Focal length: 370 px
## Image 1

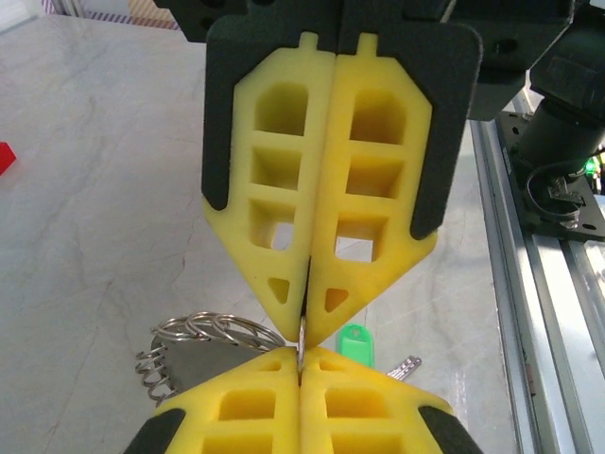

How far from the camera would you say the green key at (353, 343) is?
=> 243 mm
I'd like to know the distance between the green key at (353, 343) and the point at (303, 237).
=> 183 mm
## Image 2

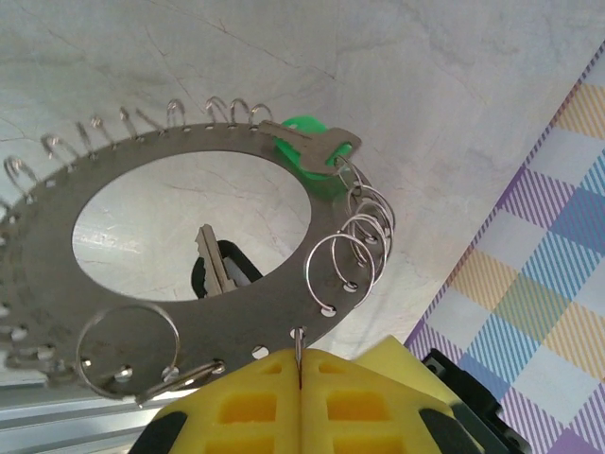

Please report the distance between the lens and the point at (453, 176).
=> 487 mm
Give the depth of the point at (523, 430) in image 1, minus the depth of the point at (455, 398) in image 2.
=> 84 mm
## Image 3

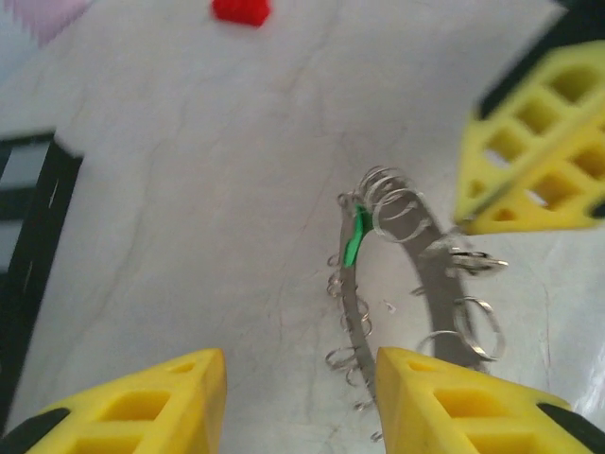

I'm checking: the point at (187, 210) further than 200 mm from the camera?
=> yes
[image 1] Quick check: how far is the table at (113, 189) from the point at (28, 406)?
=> 190 mm
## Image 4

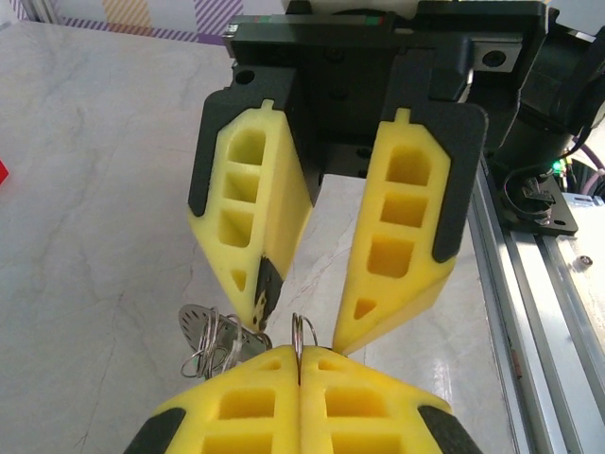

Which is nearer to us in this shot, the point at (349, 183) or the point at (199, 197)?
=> the point at (199, 197)
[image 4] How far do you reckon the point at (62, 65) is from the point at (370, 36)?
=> 585 mm
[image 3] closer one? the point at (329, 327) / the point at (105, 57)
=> the point at (329, 327)
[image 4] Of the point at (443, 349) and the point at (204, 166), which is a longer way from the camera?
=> the point at (443, 349)
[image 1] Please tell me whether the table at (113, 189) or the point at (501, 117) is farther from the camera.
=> the point at (501, 117)
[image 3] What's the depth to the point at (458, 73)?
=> 344 mm
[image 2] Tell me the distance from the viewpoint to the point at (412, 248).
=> 510 mm
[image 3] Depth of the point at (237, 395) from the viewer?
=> 259 mm
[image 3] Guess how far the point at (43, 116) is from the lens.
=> 423 mm
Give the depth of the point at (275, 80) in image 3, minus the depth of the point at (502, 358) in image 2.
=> -262 mm
